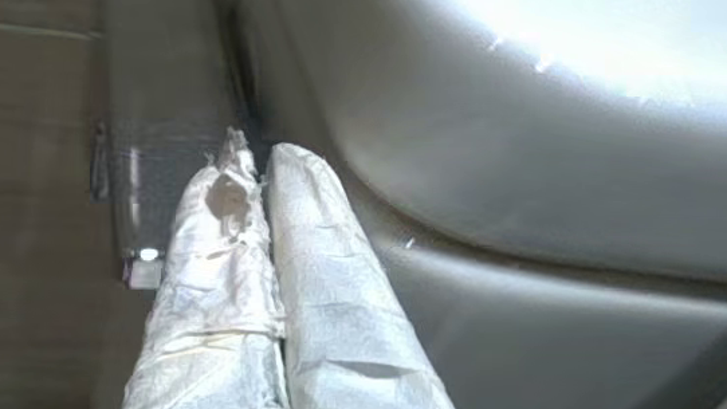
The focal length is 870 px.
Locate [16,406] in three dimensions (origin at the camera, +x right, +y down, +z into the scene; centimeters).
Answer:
(-22.4, 13.2, 53.5)

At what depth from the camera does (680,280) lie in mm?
151

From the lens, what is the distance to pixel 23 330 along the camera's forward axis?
0.489 m

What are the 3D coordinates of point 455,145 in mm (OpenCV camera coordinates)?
(12, -8, 125)

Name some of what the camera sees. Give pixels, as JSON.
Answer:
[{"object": "toilet bowl", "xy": [659, 40]}]

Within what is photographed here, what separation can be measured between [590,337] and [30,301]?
0.394 m

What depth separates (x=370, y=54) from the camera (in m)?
0.126

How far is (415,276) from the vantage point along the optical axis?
137 mm

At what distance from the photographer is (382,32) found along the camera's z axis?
4.92 inches

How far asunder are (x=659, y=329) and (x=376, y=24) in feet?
0.229

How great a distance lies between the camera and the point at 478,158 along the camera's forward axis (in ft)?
0.411

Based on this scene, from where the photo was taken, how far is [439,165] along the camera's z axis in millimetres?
126

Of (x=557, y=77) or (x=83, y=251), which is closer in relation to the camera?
(x=557, y=77)

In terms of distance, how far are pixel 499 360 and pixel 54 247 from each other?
1.160 ft

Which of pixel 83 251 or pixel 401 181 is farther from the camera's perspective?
pixel 83 251

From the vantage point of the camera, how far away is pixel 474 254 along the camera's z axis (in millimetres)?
140

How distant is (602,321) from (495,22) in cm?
5.6
